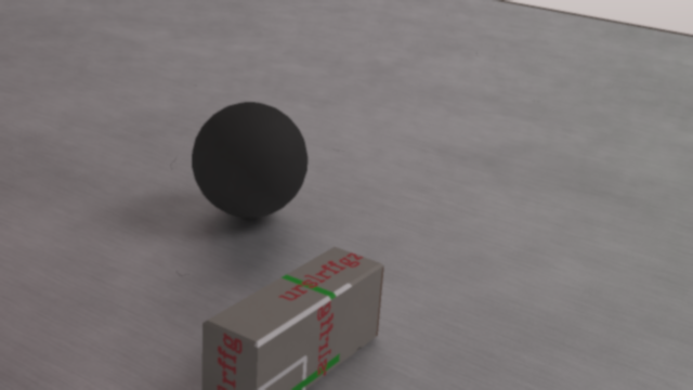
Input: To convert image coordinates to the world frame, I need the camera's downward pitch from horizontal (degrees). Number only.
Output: 23
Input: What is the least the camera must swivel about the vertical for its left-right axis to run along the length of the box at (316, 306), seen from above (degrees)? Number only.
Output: 56
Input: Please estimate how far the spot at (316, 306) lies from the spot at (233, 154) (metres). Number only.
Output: 0.098
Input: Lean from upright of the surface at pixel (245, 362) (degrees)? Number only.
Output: 0
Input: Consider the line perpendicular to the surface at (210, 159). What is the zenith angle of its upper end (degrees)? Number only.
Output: 76
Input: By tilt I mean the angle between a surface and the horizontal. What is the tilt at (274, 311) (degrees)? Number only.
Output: 0
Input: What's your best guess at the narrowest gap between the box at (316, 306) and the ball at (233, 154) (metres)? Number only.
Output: 0.060
